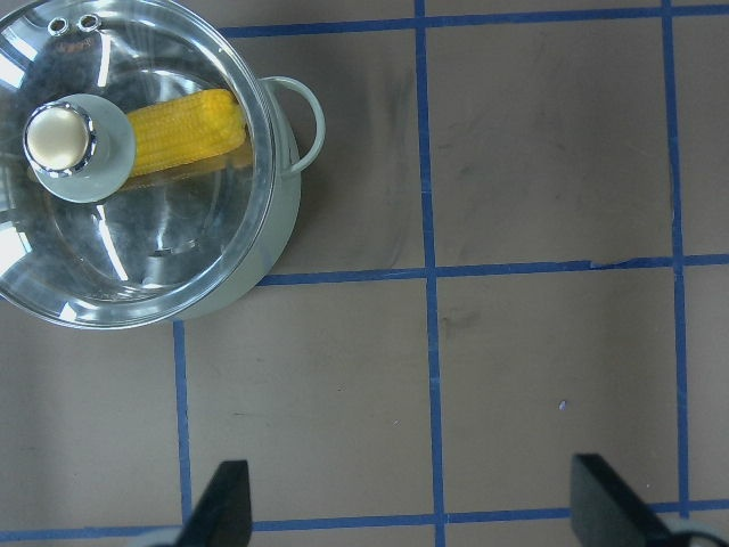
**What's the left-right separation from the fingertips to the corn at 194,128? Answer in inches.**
Left: 5.8 in

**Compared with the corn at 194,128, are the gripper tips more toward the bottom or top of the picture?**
Bottom

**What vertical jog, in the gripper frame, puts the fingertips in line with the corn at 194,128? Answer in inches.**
Up: 5.8 in

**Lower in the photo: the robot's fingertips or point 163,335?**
The robot's fingertips

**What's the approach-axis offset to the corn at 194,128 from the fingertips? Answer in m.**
0.262 m

